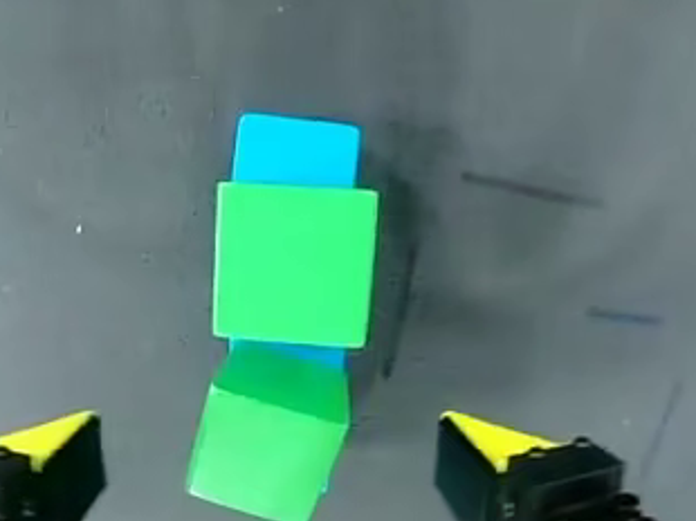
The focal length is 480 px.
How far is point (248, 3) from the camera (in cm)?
13.5
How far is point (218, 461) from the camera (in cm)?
9.6
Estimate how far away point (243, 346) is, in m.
0.120
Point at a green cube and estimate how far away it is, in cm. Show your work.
Location: (295, 245)
Endpoints: (216, 260), (371, 269)
Size in pixels = √((371 - 216)² + (269 - 260)²) = 155 px
Actual size ≈ 2.8 cm
Depth = focal length × actual size / size in pixels = 480 × 2.8 / 155 = 8.7 cm
